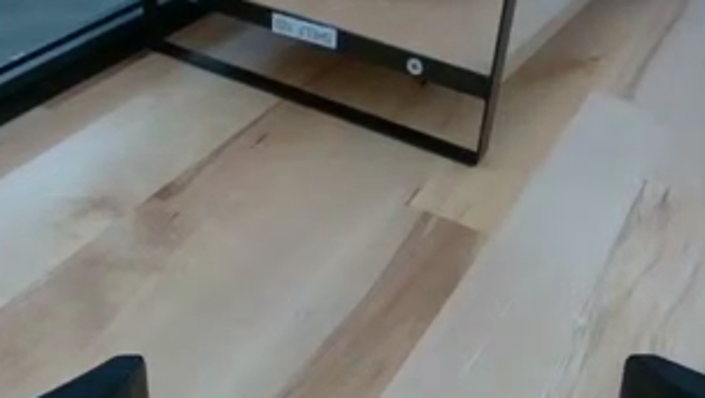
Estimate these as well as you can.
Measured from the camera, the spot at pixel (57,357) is 25.2 cm away.
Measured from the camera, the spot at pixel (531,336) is 27.7 cm away.
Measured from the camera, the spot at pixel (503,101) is 42.1 cm away.
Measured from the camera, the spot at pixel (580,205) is 34.9 cm away.
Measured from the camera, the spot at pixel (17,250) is 29.8 cm away.
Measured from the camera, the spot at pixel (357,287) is 29.3 cm away.
